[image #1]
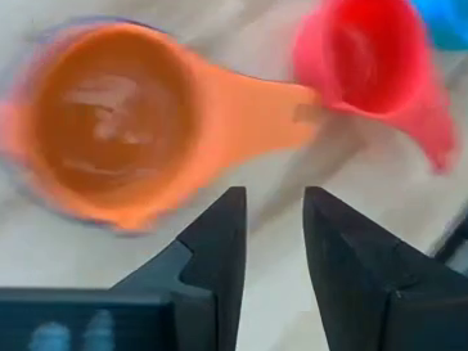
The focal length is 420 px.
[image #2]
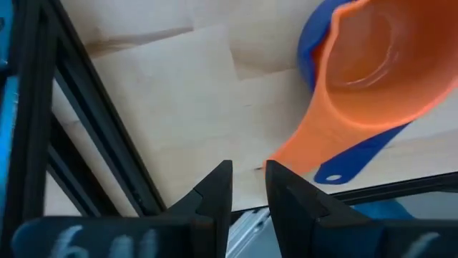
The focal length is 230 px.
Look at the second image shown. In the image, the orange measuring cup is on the right.
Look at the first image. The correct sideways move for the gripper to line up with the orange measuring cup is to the left.
